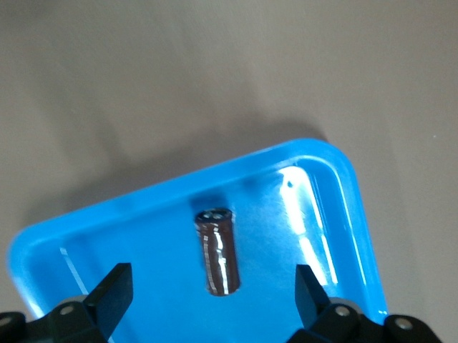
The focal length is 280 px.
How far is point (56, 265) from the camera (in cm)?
22.7
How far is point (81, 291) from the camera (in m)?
0.239
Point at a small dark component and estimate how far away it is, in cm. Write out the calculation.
Pixel: (213, 223)
Endpoints: (212, 208), (222, 295)
Apparent size = √((222 - 212)² + (295 - 208)²) = 88 px
Real size ≈ 6.6 cm
Depth = focal length · real size / apparent size = 280 · 6.6 / 88 = 21.0 cm
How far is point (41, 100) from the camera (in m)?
0.206
